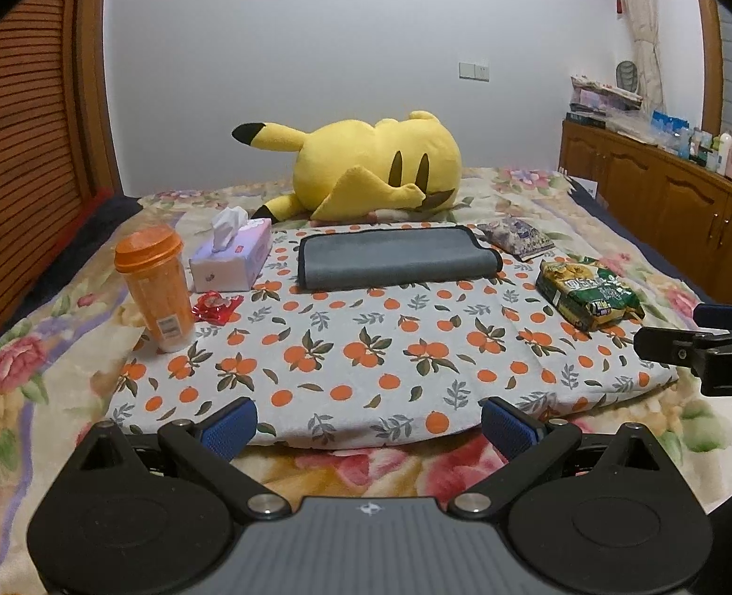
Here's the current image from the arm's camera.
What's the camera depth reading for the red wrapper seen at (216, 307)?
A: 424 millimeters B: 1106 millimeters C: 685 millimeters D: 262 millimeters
A
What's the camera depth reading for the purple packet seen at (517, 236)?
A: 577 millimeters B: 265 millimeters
A
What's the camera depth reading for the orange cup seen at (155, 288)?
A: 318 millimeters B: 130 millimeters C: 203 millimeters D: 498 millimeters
A
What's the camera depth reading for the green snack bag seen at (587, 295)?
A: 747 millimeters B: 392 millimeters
B
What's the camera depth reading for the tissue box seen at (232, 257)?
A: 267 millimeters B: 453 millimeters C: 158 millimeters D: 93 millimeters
B
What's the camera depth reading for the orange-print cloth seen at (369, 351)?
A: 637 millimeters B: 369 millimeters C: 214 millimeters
B
